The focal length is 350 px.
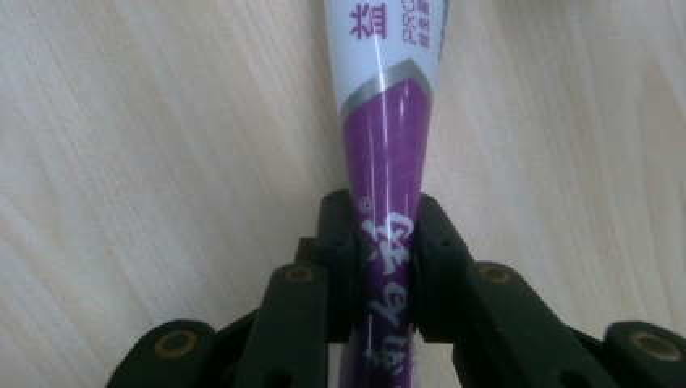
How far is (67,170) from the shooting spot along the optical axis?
3.99 inches

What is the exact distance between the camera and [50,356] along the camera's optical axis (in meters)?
0.11

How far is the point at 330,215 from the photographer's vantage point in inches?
3.32

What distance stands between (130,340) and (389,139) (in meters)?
0.10

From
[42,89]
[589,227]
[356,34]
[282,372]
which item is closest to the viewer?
[282,372]

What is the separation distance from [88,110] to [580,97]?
0.15 metres

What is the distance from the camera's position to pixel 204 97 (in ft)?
0.34

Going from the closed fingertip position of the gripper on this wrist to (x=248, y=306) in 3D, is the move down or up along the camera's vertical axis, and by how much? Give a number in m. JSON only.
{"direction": "down", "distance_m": 0.030}

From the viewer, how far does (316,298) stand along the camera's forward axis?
0.06 meters

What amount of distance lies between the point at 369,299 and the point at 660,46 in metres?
0.13

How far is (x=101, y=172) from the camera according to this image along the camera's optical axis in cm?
10.3

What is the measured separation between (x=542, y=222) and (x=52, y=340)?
0.17m

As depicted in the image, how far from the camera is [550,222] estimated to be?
0.12m

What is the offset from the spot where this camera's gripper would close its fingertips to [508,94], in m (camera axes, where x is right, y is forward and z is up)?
(0.045, 0.001, 0.039)

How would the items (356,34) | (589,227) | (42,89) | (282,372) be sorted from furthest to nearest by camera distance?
1. (589,227)
2. (42,89)
3. (356,34)
4. (282,372)

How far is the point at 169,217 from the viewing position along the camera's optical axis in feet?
0.35

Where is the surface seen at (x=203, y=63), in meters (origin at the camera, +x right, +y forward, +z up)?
(-0.040, 0.101, 0.038)

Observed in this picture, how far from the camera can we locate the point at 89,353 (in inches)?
4.38

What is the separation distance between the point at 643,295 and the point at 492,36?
4.44 inches

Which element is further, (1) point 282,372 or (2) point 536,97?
(2) point 536,97

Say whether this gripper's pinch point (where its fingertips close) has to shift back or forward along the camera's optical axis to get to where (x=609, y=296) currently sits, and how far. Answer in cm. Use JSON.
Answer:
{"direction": "forward", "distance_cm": 1.8}

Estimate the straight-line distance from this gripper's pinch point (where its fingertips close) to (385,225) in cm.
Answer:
3.4

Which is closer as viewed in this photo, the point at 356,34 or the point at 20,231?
the point at 356,34

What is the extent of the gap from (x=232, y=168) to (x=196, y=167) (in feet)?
0.03

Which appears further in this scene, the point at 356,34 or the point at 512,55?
the point at 512,55

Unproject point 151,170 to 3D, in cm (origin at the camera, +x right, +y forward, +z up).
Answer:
(-5.7, 10.4, 0.7)

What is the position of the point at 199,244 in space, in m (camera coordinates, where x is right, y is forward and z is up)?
(-0.044, 0.110, -0.016)
